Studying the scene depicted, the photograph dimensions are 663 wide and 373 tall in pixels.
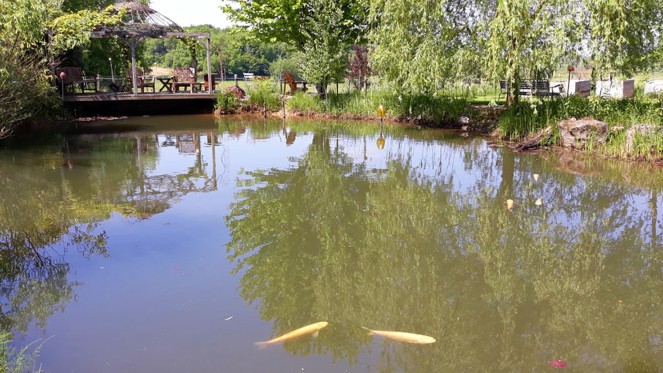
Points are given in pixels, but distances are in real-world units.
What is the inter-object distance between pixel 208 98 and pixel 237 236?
15134 mm

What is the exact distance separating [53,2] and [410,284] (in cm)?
1354

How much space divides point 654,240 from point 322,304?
4035 millimetres

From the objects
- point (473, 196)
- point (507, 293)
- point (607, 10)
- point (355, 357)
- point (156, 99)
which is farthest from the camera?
point (156, 99)

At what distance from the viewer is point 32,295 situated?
4.22 meters

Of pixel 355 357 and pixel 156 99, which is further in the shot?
pixel 156 99

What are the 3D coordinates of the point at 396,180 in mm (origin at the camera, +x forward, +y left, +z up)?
(8367, -1108, 94)

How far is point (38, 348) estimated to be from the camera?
3438 millimetres

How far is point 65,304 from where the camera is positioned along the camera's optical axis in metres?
4.10

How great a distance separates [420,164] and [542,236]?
14.0 feet

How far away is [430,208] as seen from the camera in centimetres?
675

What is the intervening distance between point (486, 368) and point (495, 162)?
720cm

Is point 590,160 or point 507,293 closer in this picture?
point 507,293

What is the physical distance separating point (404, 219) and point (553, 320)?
261 centimetres

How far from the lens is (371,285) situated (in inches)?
174

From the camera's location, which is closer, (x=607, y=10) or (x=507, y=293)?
(x=507, y=293)

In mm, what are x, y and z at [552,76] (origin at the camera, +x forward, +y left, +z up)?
(11406, -5130, 2561)

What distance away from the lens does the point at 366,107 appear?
685 inches

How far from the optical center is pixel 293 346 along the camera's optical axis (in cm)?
350

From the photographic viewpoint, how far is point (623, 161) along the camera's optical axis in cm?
975

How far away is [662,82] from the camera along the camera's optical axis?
2052 centimetres

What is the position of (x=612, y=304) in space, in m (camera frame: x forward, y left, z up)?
(4.11, -2.35, -0.99)

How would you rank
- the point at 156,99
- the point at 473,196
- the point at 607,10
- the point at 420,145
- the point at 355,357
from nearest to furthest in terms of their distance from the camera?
the point at 355,357
the point at 473,196
the point at 607,10
the point at 420,145
the point at 156,99
